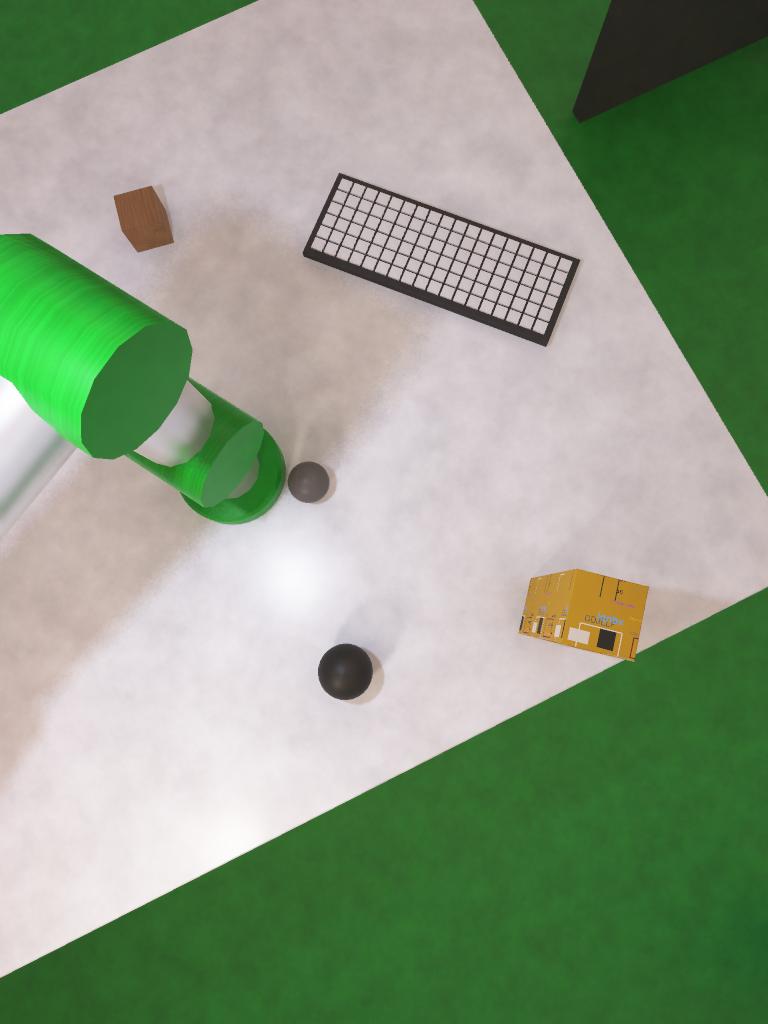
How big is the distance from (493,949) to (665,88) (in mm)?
2411

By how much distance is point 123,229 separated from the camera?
84.2 cm

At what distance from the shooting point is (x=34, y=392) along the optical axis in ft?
1.263

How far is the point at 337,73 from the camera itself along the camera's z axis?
0.929 metres

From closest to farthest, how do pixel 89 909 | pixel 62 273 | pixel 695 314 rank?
pixel 62 273 → pixel 89 909 → pixel 695 314

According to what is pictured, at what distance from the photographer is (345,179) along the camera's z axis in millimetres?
885

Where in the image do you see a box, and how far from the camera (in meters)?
(585, 612), 0.599 meters

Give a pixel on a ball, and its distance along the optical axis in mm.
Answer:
(308,482), 786 mm

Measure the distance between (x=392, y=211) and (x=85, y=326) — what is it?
617 millimetres

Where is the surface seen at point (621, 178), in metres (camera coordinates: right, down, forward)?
(0.688, -0.966, 1.840)

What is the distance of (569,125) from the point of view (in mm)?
1868

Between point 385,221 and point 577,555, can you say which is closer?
point 577,555

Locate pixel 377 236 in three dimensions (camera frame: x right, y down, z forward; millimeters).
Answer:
(-9, -378, 871)

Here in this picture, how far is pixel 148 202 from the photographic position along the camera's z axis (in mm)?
847

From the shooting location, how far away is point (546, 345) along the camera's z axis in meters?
0.854

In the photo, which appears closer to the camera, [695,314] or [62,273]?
[62,273]

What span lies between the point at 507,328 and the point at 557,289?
8.6 centimetres

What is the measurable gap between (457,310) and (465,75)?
369 mm

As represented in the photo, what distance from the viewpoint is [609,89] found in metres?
1.777
